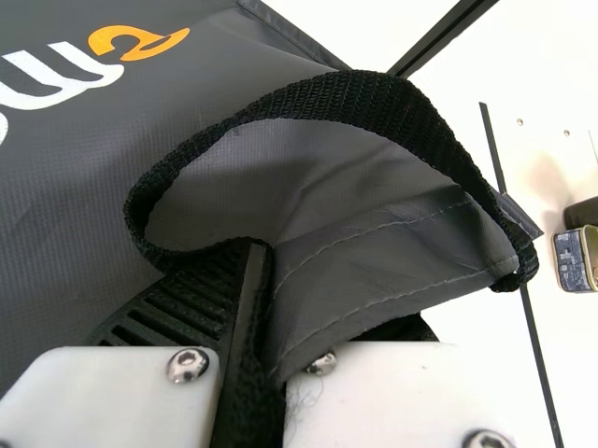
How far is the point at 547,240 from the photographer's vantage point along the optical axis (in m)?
0.567

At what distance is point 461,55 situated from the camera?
589 millimetres

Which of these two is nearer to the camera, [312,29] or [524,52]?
[312,29]

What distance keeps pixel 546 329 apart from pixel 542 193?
0.725 feet

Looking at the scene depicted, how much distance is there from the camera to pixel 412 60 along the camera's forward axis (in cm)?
46.8

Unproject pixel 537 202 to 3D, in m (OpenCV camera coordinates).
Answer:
(0.385, -0.026, 0.582)

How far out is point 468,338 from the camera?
1.459ft

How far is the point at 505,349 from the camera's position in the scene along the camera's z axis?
0.466m

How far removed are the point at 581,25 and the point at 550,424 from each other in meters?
0.848

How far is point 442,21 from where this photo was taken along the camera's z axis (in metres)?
0.410

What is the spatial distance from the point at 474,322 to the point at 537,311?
131 mm

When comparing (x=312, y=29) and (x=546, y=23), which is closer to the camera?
(x=312, y=29)

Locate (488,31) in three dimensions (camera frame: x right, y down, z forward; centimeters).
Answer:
(33.8, -33.5, 64.5)

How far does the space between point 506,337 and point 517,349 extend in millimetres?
23

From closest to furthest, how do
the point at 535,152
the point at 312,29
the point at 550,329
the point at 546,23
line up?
the point at 312,29, the point at 550,329, the point at 535,152, the point at 546,23

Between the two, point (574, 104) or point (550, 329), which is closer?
point (550, 329)

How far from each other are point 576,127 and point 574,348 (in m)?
0.425

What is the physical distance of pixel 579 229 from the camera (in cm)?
54.1

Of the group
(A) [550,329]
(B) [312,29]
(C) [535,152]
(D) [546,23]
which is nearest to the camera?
(B) [312,29]

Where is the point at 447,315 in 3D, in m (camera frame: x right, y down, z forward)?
(0.179, 0.119, 0.440)

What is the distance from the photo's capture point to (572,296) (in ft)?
1.821

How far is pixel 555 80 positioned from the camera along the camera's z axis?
2.320ft

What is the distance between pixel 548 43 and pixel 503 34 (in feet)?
0.492
